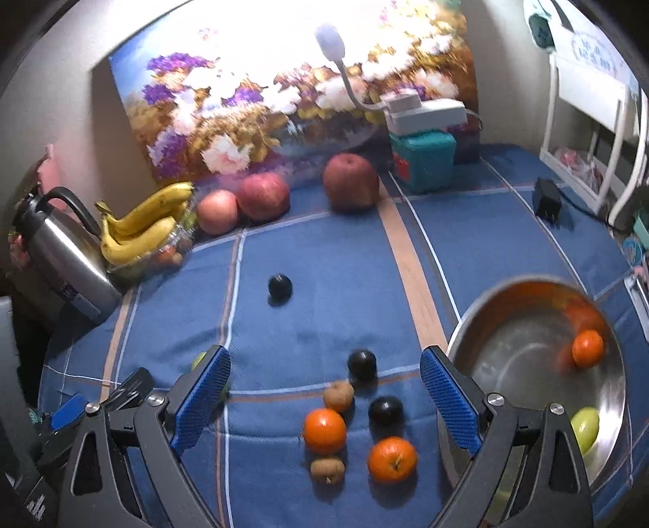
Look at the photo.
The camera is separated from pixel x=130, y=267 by thirty-two centimetres.
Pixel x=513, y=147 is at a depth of thirty-eight centimetres.
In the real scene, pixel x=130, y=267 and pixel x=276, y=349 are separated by thirty centimetres, point to point.
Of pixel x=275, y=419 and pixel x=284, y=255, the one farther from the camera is pixel x=284, y=255.
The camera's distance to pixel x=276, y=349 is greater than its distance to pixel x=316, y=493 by nine centimetres.
